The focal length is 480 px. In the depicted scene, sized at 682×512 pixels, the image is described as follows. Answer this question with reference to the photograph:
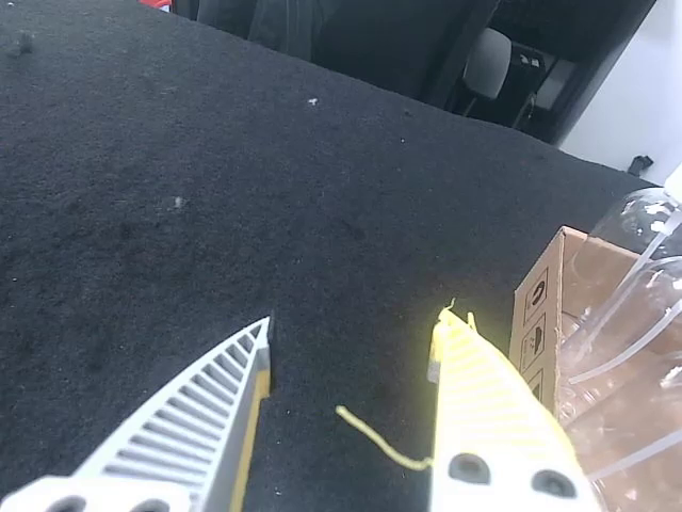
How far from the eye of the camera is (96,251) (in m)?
0.257

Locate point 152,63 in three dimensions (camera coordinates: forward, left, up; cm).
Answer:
(40.5, 14.7, 15.6)

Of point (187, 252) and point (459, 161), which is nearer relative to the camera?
point (187, 252)

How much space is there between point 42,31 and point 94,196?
0.734 ft

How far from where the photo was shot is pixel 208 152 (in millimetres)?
335

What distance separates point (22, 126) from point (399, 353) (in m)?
0.280

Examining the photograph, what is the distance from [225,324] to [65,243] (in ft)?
0.321

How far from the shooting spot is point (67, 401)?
20.0 centimetres

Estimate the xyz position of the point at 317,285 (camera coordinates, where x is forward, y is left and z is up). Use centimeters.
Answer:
(26.9, 0.7, -1.9)

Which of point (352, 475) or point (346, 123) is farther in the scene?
point (346, 123)

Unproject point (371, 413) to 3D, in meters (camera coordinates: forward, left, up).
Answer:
(0.223, -0.019, -0.074)

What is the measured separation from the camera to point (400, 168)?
1.192 feet

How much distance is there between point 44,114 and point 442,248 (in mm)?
282

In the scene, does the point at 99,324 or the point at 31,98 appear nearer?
the point at 99,324

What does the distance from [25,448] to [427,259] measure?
0.731 ft

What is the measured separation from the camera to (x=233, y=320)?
243 millimetres

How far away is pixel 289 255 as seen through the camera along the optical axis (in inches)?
11.08

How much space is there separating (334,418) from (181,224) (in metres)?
0.142

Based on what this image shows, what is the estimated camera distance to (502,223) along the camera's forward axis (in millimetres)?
339

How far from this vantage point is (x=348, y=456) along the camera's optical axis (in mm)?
207

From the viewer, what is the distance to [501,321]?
0.276m
